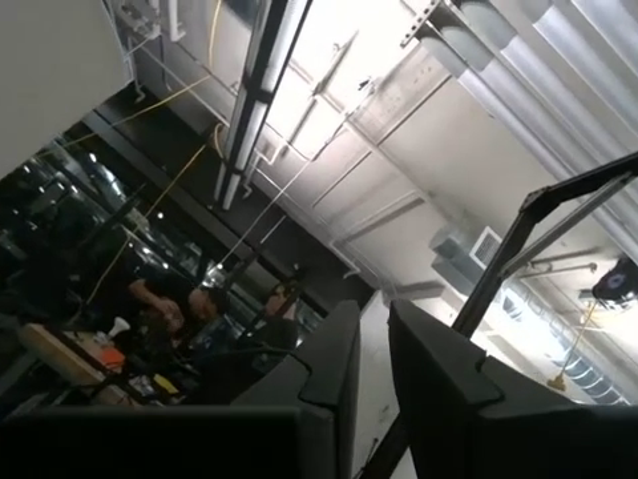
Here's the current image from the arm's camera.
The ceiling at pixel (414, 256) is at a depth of 3.76 m.
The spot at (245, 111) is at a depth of 2.60 m.
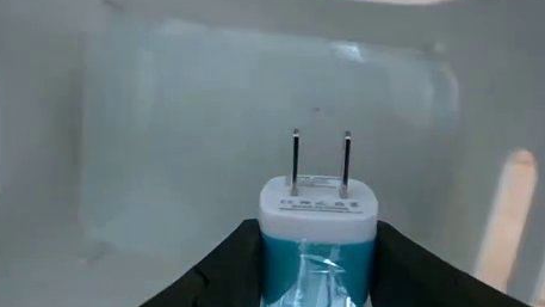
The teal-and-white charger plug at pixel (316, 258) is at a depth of 0.09 m.
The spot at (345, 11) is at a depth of 0.14 m.
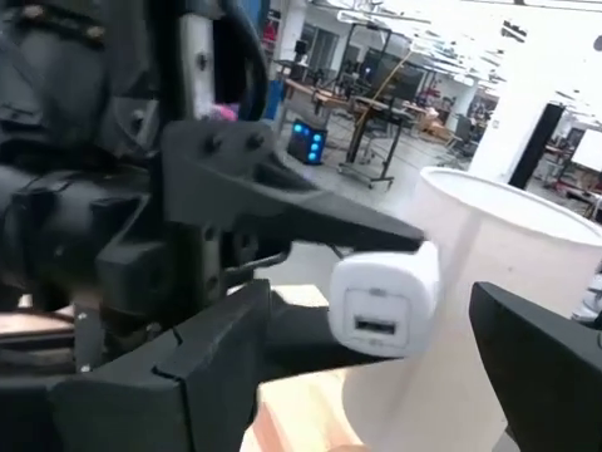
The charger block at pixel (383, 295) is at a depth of 0.12 m.
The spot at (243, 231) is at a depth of 0.14 m.
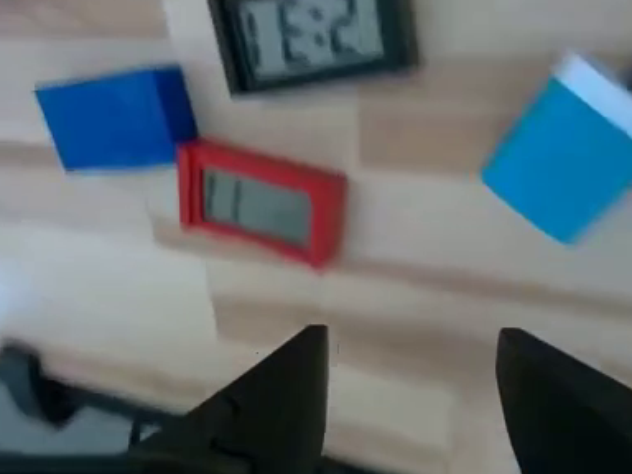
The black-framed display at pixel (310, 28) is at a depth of 0.16 m.
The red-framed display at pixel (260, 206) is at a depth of 0.20 m.
